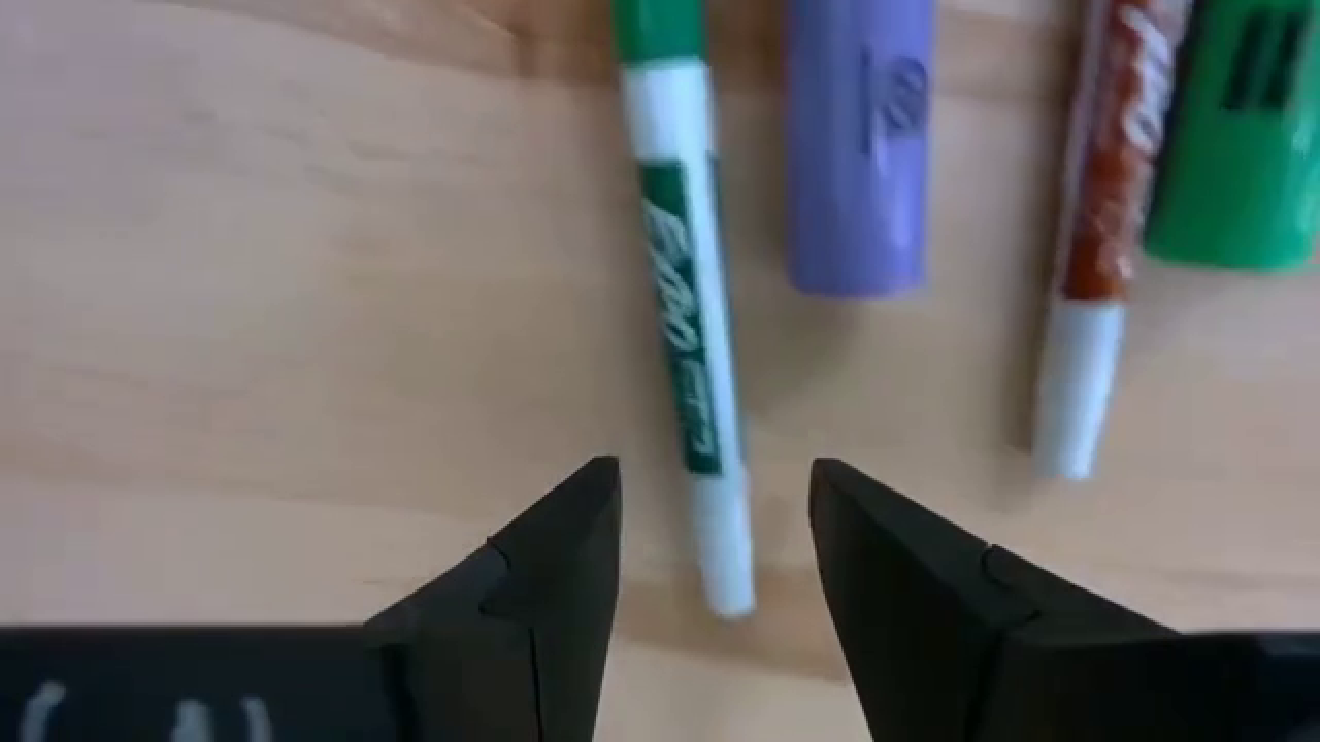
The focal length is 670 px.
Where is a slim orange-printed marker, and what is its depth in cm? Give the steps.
Location: (1090, 227)
Edges: (1058, 226), (1139, 242)
Apparent span = √((1139 - 1058)² + (242 - 226)²) = 83 px
Real span ≈ 1.2 cm
Distance from the camera = focal length · real span / apparent span = 670 · 1.2 / 83 = 9.7 cm
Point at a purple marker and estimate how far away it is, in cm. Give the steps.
Location: (856, 143)
Edges: (787, 145), (927, 150)
Apparent span = √((927 - 787)² + (150 - 145)²) = 140 px
Real span ≈ 1.8 cm
Distance from the camera = focal length · real span / apparent span = 670 · 1.8 / 140 = 8.6 cm
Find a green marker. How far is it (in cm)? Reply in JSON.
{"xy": [1238, 135], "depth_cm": 8.6}
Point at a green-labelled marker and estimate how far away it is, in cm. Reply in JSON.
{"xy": [687, 328], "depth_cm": 10.0}
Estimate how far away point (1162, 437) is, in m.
0.121
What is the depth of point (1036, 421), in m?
0.117
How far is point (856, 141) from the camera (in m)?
0.085
